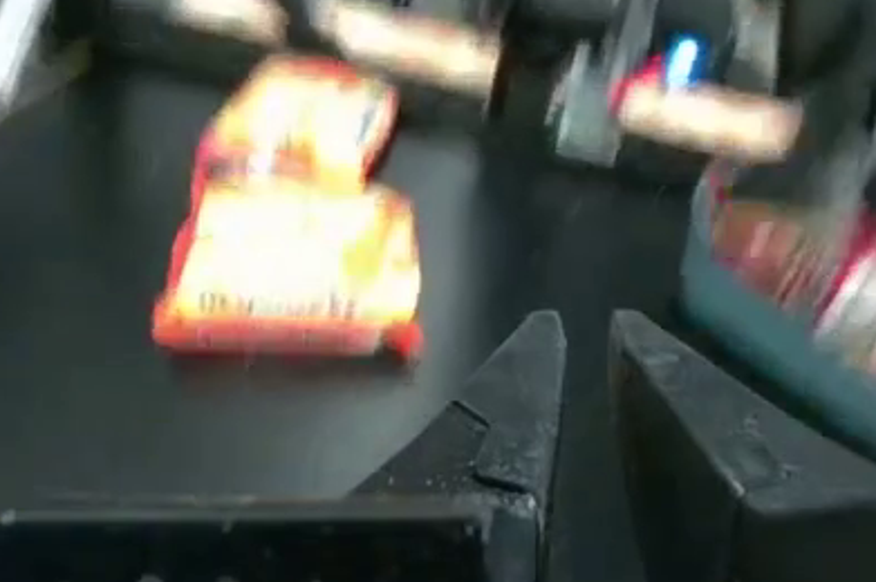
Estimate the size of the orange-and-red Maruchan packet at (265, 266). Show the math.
Real size ≈ 12.7 cm
Edges: (170, 264), (416, 270)
Size in pixels = √((416 − 170)² + (270 − 264)²) = 246 px
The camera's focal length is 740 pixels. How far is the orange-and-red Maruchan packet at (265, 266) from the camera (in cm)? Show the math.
Depth = focal length × real size / size in pixels = 740 × 12.7 / 246 = 38.2 cm
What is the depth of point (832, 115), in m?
0.293
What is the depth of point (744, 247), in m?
0.451
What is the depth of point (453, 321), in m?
0.427
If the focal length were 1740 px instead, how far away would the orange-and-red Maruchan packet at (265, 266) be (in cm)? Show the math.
Depth = focal length × real size / size in pixels = 1740 × 12.7 / 246 = 89.8 cm
